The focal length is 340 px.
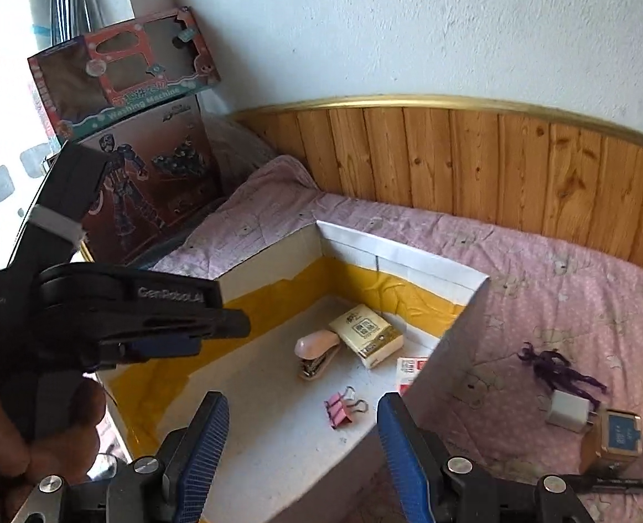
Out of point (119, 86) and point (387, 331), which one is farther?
point (119, 86)

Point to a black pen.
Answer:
[612,485]

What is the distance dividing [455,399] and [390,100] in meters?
0.54

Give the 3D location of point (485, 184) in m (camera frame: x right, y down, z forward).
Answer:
(0.299, -0.149, 0.568)

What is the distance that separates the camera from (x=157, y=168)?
0.78m

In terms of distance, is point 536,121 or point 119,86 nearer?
point 536,121

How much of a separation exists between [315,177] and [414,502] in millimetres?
810

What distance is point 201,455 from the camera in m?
0.08

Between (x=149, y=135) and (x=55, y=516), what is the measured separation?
865 millimetres

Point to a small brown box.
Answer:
[618,437]

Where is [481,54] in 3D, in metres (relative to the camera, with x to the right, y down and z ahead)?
(0.266, -0.355, 0.449)

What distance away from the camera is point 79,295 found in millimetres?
94

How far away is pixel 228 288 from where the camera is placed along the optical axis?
353 mm

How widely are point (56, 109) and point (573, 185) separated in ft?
3.39

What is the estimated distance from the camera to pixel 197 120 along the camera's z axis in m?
0.84

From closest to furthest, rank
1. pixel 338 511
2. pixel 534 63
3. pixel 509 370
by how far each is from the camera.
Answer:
pixel 338 511, pixel 509 370, pixel 534 63

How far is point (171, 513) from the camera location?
0.180ft

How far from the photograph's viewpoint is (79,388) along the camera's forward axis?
11.0 cm

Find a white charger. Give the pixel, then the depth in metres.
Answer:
(571, 412), 0.240 metres

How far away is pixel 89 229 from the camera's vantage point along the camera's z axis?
0.64 meters
